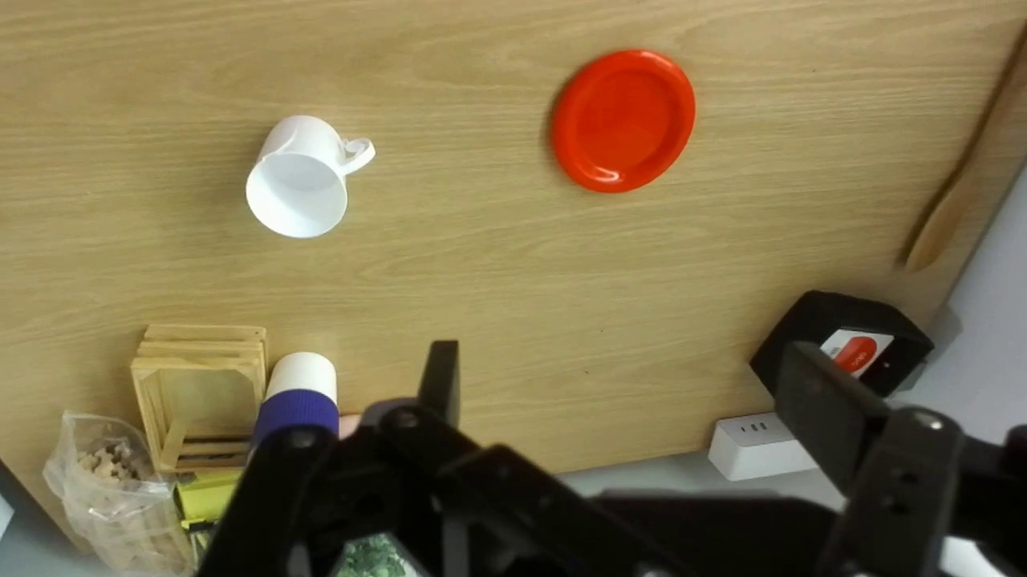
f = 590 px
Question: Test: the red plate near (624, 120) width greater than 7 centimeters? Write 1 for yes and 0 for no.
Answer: 1

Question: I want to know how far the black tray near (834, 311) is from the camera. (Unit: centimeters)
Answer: 71.1

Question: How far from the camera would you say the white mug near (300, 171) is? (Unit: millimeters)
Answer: 443

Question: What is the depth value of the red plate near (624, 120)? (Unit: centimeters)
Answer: 53.5

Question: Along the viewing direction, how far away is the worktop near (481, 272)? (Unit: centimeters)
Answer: 61.5

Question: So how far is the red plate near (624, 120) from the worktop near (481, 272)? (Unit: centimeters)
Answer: 20.8

